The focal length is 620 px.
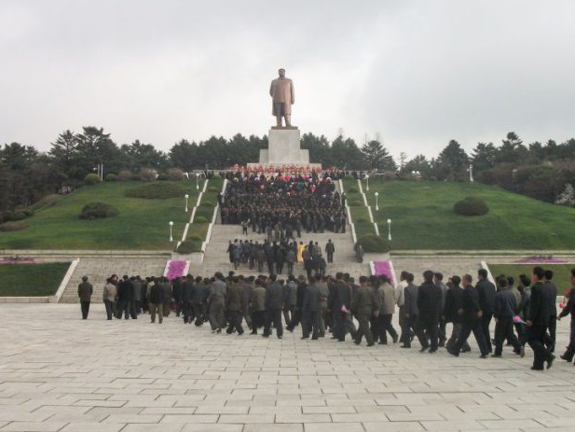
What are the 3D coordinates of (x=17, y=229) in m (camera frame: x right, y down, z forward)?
(-18.07, 0.86, 42.82)

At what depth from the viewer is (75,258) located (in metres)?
32.8

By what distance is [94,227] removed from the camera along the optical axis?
41.9m

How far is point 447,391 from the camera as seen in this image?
8.27m

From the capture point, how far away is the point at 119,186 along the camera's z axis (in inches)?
2309

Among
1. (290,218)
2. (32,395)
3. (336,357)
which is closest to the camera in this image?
(32,395)

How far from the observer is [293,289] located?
52.3ft

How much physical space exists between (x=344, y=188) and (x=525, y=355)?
42871 millimetres

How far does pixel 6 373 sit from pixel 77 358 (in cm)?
176

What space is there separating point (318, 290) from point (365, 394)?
6.93m

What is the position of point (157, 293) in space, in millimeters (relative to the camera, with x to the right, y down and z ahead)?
(-3938, 2356, 19348)

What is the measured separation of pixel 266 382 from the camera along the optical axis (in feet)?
29.7

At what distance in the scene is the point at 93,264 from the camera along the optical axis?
3174cm

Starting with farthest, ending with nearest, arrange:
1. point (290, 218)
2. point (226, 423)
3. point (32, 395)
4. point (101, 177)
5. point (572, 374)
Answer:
point (101, 177) > point (290, 218) > point (572, 374) > point (32, 395) > point (226, 423)

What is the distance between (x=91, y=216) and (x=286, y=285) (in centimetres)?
3217

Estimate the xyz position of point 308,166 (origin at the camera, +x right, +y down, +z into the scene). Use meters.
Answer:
(1.77, -4.21, 52.95)

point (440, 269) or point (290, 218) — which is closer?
point (440, 269)

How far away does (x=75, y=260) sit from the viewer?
31.7 meters

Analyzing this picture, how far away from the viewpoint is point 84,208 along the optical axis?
150 feet

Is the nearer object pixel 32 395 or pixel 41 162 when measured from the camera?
pixel 32 395

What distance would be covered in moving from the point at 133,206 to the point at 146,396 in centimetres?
4194

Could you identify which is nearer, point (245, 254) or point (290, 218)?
point (245, 254)

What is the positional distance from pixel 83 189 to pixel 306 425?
183 ft
